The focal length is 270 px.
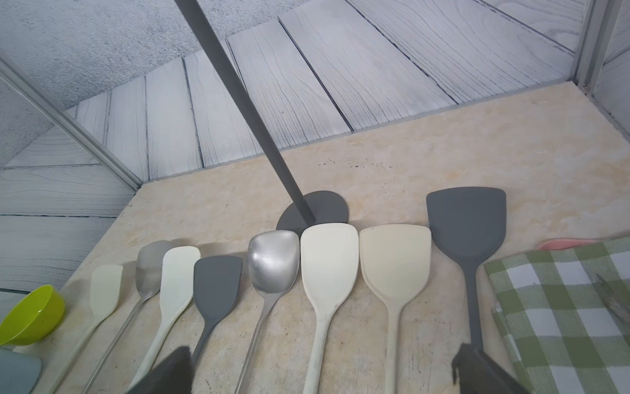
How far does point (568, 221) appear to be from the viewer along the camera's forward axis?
30.1cm

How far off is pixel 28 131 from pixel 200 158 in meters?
0.402

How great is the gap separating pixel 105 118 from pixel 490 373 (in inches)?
37.03

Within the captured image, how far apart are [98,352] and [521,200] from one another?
2.293 ft

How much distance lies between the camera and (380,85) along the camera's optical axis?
21.95 inches

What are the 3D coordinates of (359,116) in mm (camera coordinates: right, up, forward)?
(104, 170, 610)

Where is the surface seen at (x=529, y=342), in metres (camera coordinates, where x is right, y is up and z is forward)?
(0.200, -0.126, 0.240)

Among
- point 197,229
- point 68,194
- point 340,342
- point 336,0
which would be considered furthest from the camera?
point 68,194

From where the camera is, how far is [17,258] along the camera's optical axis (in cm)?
65.6

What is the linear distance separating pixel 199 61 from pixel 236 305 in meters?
0.493

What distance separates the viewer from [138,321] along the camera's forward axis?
484mm

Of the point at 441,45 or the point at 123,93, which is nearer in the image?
the point at 441,45

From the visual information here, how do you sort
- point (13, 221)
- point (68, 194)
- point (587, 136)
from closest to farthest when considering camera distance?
point (587, 136) < point (13, 221) < point (68, 194)

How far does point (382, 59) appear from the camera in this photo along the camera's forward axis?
1.724 ft

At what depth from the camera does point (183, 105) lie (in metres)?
0.688

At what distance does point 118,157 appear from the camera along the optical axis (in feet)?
2.760

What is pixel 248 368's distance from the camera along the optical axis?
0.349 metres

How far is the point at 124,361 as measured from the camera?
1.449 feet

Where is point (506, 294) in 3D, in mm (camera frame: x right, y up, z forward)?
(204, -96, 275)

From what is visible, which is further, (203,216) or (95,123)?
(95,123)

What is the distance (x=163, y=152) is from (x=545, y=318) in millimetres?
888

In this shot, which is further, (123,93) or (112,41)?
(123,93)

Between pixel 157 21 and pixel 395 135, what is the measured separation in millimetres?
528
